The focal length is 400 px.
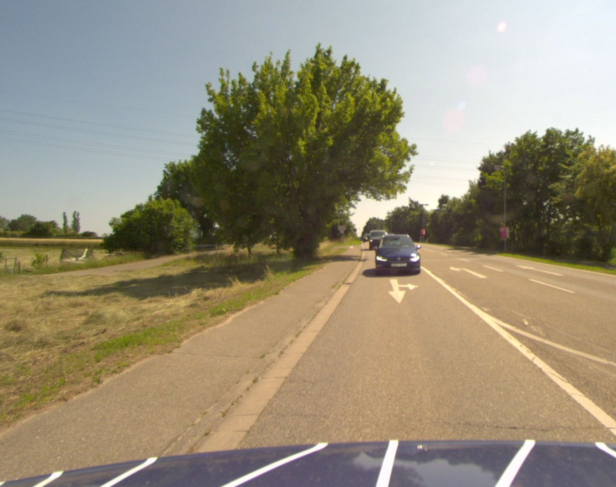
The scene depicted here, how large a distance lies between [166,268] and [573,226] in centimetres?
3311

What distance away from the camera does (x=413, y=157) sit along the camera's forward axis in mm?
27435

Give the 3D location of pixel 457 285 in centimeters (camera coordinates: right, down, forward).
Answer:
(478, 134, 1212)

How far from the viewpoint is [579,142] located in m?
28.5

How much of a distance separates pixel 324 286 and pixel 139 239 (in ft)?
114

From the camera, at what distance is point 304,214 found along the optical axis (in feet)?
86.9

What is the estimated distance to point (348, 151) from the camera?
841 inches

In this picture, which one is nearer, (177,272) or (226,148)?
(226,148)

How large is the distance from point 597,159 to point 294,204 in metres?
18.0

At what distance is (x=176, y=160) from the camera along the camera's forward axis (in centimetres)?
5690

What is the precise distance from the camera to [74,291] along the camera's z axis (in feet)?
83.1

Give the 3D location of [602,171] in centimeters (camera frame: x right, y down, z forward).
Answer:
(1655, -405, 1962)

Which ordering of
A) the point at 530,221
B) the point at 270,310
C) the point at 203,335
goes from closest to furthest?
the point at 203,335, the point at 270,310, the point at 530,221

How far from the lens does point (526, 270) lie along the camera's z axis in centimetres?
1562

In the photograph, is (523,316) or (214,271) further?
(214,271)

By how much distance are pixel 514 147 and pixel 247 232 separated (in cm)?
2738

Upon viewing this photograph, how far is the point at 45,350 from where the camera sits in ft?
24.4

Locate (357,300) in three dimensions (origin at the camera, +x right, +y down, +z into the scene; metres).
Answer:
(1.35, 1.48, 10.41)

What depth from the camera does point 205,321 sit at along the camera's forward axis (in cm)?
863

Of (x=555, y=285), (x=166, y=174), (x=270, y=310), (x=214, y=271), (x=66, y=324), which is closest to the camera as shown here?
(x=270, y=310)

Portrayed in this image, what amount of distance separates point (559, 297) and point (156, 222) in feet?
134

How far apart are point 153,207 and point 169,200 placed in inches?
76.9

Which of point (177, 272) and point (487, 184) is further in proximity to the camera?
point (487, 184)
